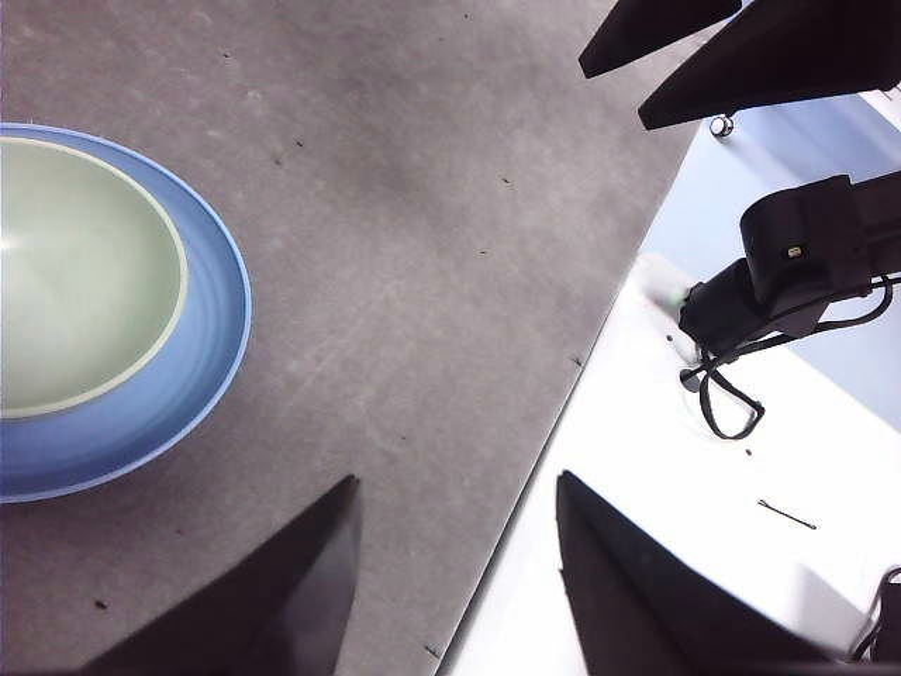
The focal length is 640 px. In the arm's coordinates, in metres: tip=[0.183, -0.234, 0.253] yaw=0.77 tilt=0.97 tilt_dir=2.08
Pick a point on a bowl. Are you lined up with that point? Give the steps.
Bowl: pixel (78, 276)
Going straight down, the gripper lands at: (288, 645)
Offset right in the picture: about -0.127 m
Offset up in the picture: about 0.148 m
Picture right, in the arm's axes = (cos(yaw), sin(yaw)) = (cos(0.77), sin(0.77)) = (0.718, 0.696)
Picture up, in the arm's axes = (-sin(yaw), cos(yaw)) = (-0.696, 0.718)
Move = offset right * picture right + offset up * picture up = -0.127 * (0.718, 0.696) + 0.148 * (-0.696, 0.718) = (-0.194, 0.018) m
New position = tip + move = (0.183, -0.234) + (-0.194, 0.018) = (-0.011, -0.216) m
Length of the move = sqrt((-0.194)^2 + 0.018^2) = 0.195 m
Lined up (within 0.02 m)? 0.195 >= 0.02, so no
